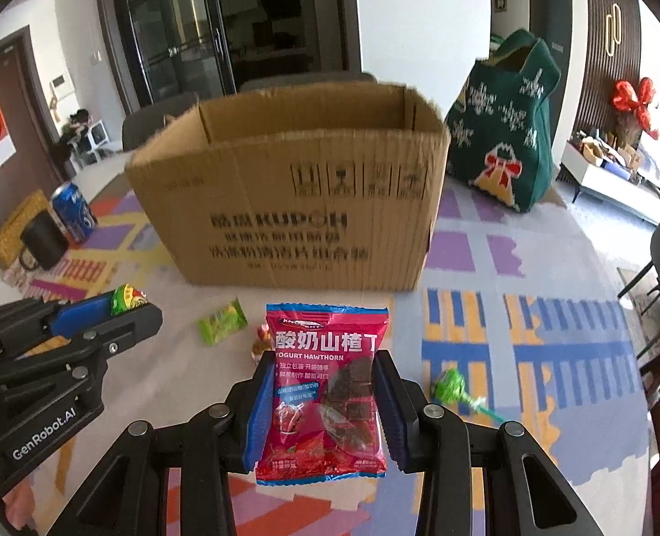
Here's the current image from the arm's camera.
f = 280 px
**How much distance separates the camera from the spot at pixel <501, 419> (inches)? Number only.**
6.3

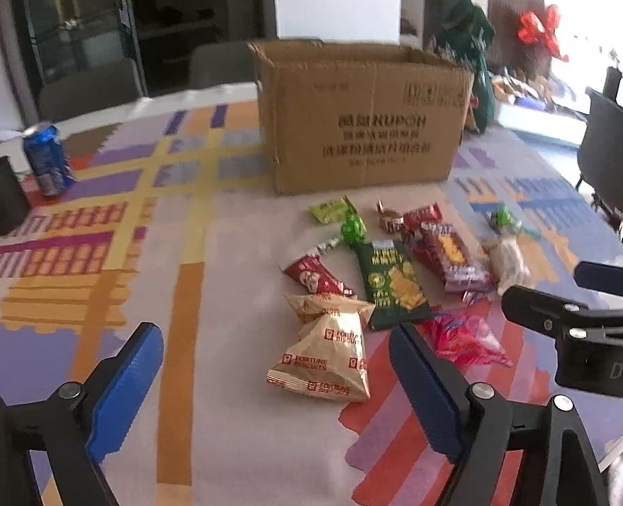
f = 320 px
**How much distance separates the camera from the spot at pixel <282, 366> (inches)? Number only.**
7.4

